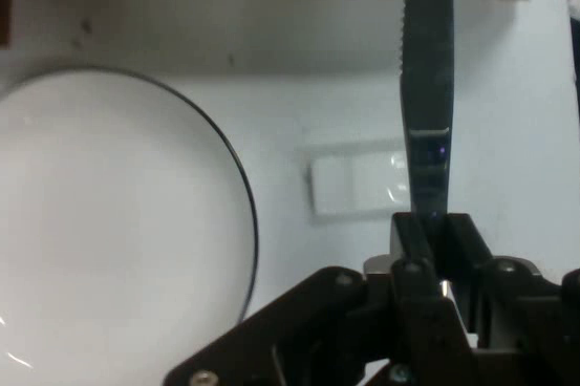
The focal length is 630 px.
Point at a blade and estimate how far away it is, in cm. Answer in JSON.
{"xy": [426, 84], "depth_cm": 17.2}
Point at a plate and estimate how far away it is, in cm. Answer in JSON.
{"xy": [125, 229], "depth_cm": 35.5}
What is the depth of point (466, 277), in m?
0.151
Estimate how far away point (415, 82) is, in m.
0.173
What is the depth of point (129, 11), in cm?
37.3
